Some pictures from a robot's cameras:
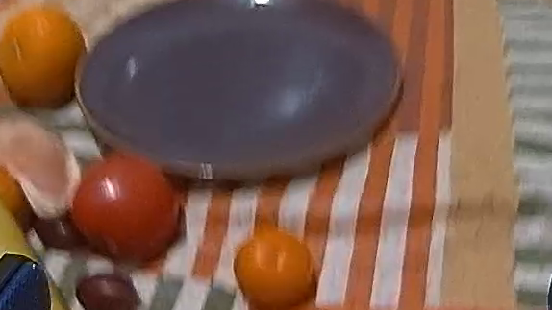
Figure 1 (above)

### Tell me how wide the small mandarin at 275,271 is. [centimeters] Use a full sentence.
The estimated width of the small mandarin at 275,271 is 3.4 cm.

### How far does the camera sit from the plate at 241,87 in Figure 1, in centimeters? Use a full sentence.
The camera depth at the plate at 241,87 in Figure 1 is 35.6 cm.

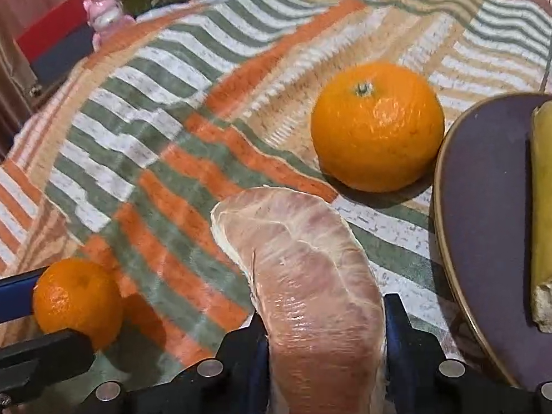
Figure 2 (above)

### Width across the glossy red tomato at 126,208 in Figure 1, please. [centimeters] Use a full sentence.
The glossy red tomato at 126,208 in Figure 1 has a width of 5.2 cm.

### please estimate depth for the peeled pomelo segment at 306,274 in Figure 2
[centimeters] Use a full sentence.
The z-distance from the camera to the peeled pomelo segment at 306,274 in Figure 2 is 10.2 cm.

